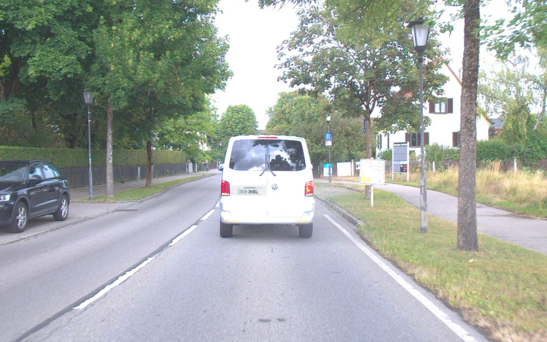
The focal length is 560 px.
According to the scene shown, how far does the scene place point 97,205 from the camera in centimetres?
2057

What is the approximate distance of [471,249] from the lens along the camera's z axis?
8.78m

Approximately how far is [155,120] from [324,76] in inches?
601

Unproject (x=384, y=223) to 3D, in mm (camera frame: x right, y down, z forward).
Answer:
(2537, 1141, 12901)

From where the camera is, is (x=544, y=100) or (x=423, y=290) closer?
(x=423, y=290)

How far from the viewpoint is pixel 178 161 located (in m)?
57.6

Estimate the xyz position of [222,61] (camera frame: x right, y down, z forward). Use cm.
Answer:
(-213, -437, 2346)

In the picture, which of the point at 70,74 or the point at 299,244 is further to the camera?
the point at 70,74

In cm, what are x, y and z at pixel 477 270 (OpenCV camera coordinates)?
(271, 126, 752)

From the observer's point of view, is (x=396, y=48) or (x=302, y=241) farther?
(x=396, y=48)

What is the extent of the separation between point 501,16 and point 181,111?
1019 inches

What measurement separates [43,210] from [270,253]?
7164mm

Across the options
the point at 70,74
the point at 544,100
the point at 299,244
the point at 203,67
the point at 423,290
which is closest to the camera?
the point at 423,290

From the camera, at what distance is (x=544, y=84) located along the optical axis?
1517 inches

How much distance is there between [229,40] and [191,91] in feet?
15.3

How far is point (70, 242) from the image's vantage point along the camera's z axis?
435 inches

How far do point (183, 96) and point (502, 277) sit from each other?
20.6m

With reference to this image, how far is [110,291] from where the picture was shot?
6.68m

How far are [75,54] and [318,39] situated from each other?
8979 mm

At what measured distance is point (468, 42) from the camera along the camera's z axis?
854 cm

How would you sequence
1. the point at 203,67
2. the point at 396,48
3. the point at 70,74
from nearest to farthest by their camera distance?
the point at 396,48
the point at 70,74
the point at 203,67

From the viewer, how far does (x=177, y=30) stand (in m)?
21.3

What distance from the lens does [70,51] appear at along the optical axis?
20485mm
